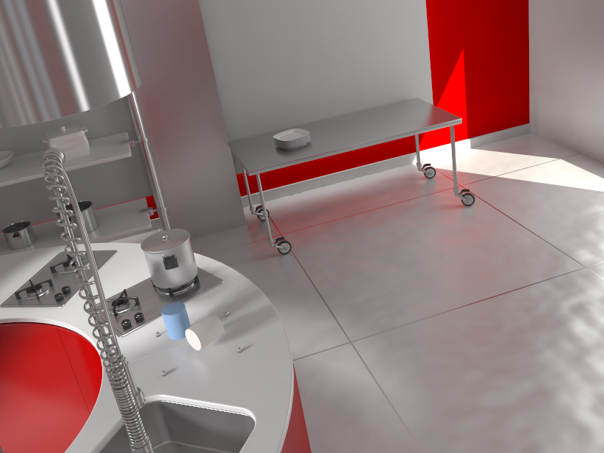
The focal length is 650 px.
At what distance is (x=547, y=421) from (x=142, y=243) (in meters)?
1.87

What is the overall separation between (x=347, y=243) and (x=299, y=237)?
39 cm

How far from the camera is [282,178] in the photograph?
5.46m

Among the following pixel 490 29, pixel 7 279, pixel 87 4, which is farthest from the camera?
pixel 490 29

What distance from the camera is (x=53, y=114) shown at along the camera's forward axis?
2.09 m

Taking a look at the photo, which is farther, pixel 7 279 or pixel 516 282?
pixel 516 282

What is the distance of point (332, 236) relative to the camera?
4.71m

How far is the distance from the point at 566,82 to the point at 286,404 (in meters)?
4.41

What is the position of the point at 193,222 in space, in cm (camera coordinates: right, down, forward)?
(-83, -3, 499)

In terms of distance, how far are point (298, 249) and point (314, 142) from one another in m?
0.77

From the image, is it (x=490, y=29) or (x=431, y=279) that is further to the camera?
(x=490, y=29)

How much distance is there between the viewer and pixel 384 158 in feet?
18.6

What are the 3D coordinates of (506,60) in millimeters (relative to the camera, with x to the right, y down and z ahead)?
(1791, -1453, 5636)

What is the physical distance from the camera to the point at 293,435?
187cm

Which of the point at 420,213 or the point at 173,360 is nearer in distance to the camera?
the point at 173,360

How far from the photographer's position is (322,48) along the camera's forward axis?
4.83 m

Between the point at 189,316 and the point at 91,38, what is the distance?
39.5 inches

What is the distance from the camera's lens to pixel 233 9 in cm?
455

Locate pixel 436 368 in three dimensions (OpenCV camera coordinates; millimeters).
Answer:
(671, 709, 3235)

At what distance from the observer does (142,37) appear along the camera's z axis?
14.4 ft

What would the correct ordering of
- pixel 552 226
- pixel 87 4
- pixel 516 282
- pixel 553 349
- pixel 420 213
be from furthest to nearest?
pixel 420 213 → pixel 552 226 → pixel 516 282 → pixel 553 349 → pixel 87 4

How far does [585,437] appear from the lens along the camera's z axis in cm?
269

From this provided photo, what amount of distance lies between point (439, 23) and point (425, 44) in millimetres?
417
